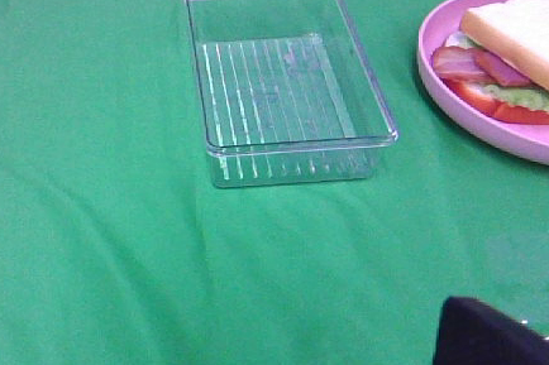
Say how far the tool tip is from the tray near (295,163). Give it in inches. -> Roughly 13.8 in
